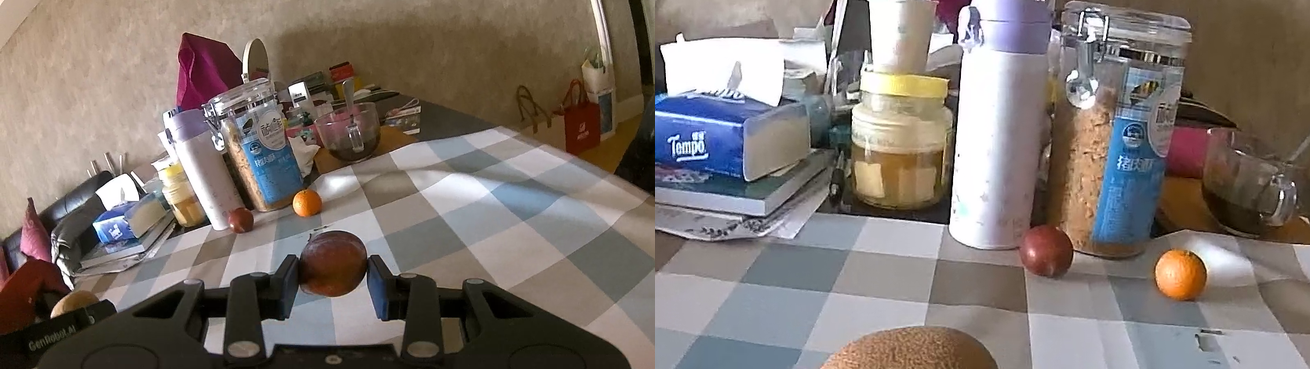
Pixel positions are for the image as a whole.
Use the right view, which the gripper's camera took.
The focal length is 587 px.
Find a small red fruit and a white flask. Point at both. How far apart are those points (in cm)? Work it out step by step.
Small red fruit: pixel (1046, 251), depth ≈ 39.5 cm
White flask: pixel (999, 121), depth ≈ 40.6 cm
Offset across the image ≈ 9.7 cm
Depth offset = 40.6 − 39.5 = 1.1 cm
Distance = √(offset across the image² + depth offset²) = √(9.7² + 1.1²) = 9.8 cm
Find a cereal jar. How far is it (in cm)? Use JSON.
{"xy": [1122, 128], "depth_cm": 39.2}
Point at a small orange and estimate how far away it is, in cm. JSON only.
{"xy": [1179, 273], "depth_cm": 37.9}
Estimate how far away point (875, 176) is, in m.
0.489
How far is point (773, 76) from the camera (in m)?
0.508
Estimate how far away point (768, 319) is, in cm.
34.3
